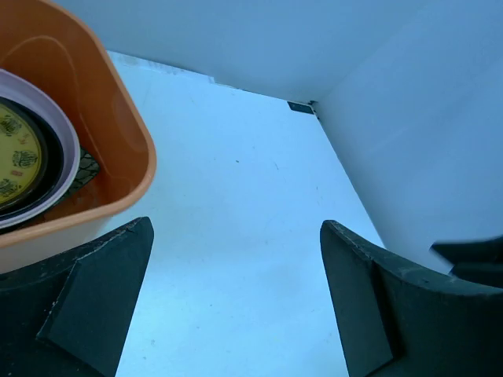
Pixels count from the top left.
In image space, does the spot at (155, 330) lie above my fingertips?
no
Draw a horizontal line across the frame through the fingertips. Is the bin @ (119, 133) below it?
no
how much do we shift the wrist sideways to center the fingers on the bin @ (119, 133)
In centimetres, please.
14.5 left
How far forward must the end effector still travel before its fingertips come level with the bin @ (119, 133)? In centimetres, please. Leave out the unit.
19.8
